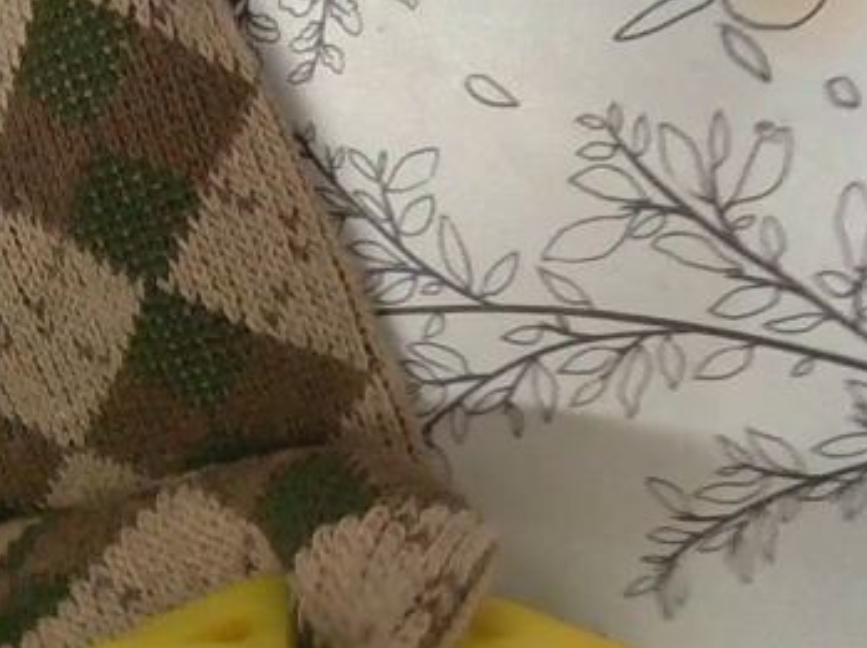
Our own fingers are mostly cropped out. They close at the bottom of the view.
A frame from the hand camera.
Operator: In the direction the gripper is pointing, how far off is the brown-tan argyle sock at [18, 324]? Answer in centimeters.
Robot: 2.8 centimeters.
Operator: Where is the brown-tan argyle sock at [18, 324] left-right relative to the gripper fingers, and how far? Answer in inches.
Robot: 1.5 inches left.
